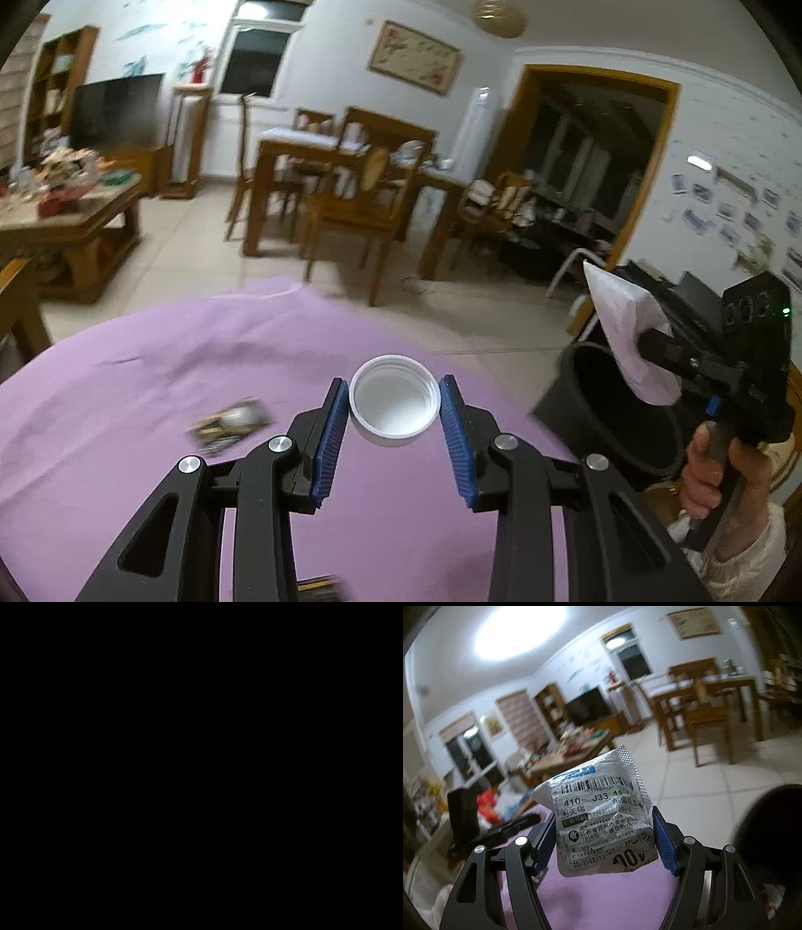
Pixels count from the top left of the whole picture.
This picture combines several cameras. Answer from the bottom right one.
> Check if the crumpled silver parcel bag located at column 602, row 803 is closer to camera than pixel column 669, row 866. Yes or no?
No
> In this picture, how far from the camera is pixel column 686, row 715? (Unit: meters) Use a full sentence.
The range from the camera to pixel column 686, row 715 is 1.320m.
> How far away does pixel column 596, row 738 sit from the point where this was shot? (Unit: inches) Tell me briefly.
From the lens, pixel column 596, row 738 is about 83.3in away.
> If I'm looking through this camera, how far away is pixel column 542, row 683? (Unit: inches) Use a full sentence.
Seen from the camera, pixel column 542, row 683 lies at a depth of 150.6in.
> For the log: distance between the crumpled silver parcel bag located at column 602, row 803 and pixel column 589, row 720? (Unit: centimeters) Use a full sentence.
The Euclidean distance from the crumpled silver parcel bag located at column 602, row 803 to pixel column 589, row 720 measures 374.4cm.
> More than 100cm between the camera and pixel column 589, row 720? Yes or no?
Yes
